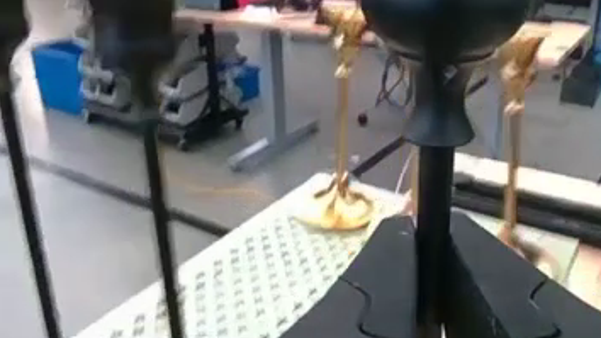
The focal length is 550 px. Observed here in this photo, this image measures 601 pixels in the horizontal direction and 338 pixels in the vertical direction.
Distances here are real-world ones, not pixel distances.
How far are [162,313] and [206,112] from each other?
281.1cm

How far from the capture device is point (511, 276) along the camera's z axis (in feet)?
0.24

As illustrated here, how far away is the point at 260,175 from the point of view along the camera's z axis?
2.76m

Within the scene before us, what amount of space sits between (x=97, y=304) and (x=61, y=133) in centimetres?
165.8

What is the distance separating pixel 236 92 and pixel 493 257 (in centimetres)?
324.3

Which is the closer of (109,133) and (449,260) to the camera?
(449,260)

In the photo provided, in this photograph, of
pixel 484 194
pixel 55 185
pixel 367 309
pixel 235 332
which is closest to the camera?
pixel 367 309

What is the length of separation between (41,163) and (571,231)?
284.0cm

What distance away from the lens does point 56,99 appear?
3.62 metres

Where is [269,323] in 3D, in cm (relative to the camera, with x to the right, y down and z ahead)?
(-1.7, 8.9, 32.7)

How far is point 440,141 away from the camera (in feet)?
0.27

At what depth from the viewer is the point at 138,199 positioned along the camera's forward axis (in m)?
2.59

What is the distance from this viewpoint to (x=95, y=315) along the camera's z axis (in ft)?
6.25

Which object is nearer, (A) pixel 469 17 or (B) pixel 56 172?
(A) pixel 469 17

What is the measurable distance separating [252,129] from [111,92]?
81.6 cm

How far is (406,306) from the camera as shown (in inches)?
2.65

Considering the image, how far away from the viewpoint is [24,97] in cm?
389.3

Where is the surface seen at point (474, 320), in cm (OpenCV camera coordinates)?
(2.4, 2.1, 7.3)

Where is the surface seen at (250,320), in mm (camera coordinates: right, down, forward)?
(-27, 87, 329)

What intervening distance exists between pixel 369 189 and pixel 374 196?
13 millimetres

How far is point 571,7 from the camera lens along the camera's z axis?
3.64 metres

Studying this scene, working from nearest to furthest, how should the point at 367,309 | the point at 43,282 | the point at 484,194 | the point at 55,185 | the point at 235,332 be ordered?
the point at 367,309, the point at 43,282, the point at 235,332, the point at 484,194, the point at 55,185
